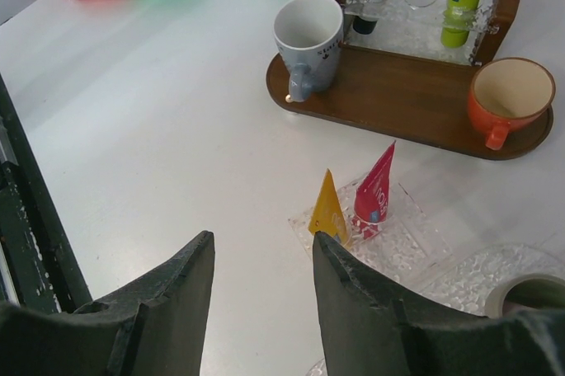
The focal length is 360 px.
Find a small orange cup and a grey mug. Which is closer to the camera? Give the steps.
Small orange cup: at (513, 86), depth ≈ 31.8 cm
Grey mug: at (309, 18), depth ≈ 36.2 cm
Comparison: 31.8 < 36.2
Closer to the camera: small orange cup
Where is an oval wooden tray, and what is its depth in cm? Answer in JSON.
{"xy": [397, 94], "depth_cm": 39.6}
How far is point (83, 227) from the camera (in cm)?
45.9
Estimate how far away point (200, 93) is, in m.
0.487
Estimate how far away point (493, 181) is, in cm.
36.3
